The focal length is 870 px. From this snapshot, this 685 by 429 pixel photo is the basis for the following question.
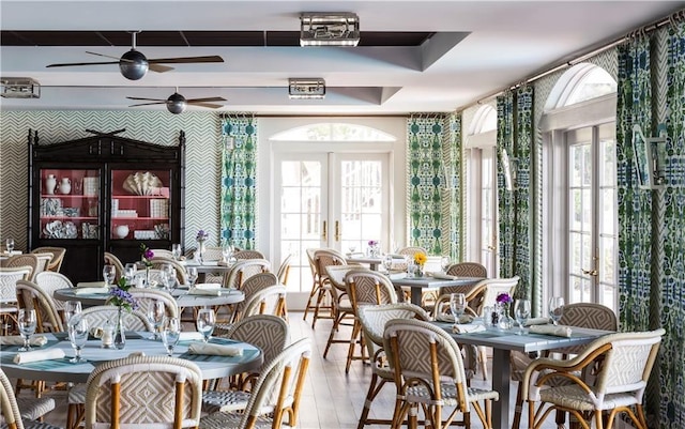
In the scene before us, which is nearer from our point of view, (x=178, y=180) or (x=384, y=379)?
(x=384, y=379)

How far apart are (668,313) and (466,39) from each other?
2487mm

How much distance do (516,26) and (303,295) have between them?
7.29 meters

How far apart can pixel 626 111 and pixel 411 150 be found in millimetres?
6384

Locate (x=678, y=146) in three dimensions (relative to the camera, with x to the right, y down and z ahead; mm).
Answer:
(2153, -440, 5609)

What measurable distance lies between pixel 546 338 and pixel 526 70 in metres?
3.86

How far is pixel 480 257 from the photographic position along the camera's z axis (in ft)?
37.4

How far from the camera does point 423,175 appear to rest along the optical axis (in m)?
12.5

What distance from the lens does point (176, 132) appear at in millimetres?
12539

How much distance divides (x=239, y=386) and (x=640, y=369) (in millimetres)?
2412

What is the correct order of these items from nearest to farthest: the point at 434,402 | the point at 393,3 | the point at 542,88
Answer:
the point at 434,402, the point at 393,3, the point at 542,88

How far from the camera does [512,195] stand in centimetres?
892

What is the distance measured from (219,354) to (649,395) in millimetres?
3285

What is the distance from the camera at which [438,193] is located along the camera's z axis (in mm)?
12602

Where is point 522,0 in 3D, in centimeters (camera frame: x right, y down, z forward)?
(111, -132, 537)

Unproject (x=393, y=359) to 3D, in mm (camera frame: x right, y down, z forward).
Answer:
(288, 823, 4945)

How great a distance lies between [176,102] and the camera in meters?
8.74

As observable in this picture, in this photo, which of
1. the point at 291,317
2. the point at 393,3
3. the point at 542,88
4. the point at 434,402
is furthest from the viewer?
the point at 291,317

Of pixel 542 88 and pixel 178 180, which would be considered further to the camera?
pixel 178 180

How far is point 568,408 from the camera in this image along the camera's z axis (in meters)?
4.77

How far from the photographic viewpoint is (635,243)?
611 cm

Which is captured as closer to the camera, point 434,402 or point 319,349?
point 434,402

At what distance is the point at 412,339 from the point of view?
484cm
